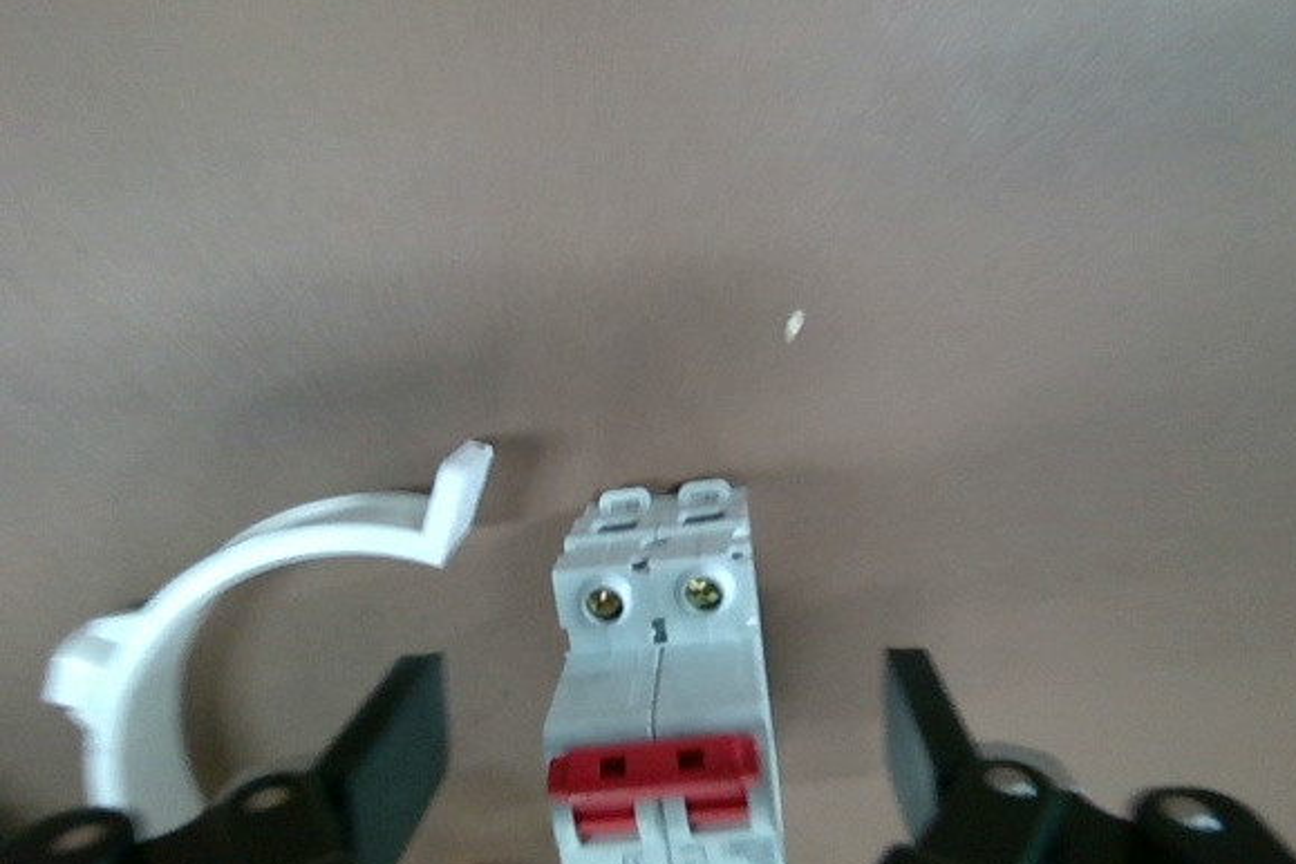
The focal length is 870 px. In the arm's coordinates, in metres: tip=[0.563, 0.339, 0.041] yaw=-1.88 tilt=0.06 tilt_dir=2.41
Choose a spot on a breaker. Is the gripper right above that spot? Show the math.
Breaker: pixel (663, 717)
Spot straight below the gripper: (664, 677)
Gap right in the image ≈ 0.002 m
Gap up in the image ≈ 0.009 m (as if seen from straight overhead; perspective puts the point's pixel below the landing spot)
Image right, in the arm's axes = (cos(yaw), sin(yaw)) = (cos(-1.88), sin(-1.88)) = (-0.304, -0.953)
Image up, in the arm's axes = (-sin(yaw), cos(yaw)) = (0.953, -0.304)
Move = gap right × image right + gap up × image up = 0.002 × (-0.304, -0.953) + 0.009 × (0.953, -0.304) = (0.008, -0.005) m
Goal = tip + move = (0.563, 0.339) + (0.008, -0.005) = (0.571, 0.334) m
Distance to move = √(0.008² + (-0.005)²) = 0.009 m
Lined up (within 0.02 m)? 0.009 < 0.02, so yes
